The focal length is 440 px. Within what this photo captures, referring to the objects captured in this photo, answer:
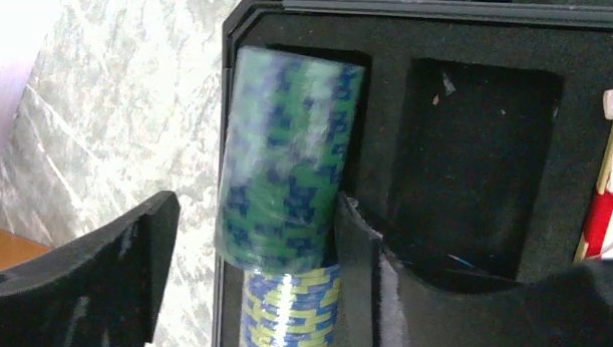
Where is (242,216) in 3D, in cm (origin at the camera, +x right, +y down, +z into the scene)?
(-2.1, 1.4, 14.2)

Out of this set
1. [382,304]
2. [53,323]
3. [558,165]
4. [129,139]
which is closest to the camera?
[53,323]

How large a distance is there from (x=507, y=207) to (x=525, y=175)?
0.012m

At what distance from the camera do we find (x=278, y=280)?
0.507ft

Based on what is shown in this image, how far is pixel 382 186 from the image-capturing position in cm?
14.0

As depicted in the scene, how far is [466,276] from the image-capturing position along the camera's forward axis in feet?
0.262

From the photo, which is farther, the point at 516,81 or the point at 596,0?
the point at 516,81

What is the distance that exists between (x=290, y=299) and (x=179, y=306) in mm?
157

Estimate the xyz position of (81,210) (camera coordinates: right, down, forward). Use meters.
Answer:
(-0.167, 0.027, 0.312)

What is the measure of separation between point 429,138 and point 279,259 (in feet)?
0.215

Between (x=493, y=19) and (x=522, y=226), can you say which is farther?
(x=522, y=226)

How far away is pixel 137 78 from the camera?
0.254 m

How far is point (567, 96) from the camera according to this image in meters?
0.114

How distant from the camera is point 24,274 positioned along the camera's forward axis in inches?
3.08

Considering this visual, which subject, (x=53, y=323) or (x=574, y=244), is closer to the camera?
(x=53, y=323)

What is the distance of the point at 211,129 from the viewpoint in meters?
0.237

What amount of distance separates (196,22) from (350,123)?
0.129 meters

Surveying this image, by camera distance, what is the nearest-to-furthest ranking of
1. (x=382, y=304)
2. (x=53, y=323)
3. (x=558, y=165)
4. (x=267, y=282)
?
(x=53, y=323) → (x=382, y=304) → (x=558, y=165) → (x=267, y=282)

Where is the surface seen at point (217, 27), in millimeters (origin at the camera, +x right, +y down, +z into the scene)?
(-46, -76, 219)

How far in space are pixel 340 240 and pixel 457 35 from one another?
7.2cm

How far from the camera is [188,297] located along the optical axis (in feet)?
0.912

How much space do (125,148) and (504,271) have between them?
0.737 ft

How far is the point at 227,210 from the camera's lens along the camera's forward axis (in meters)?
0.146
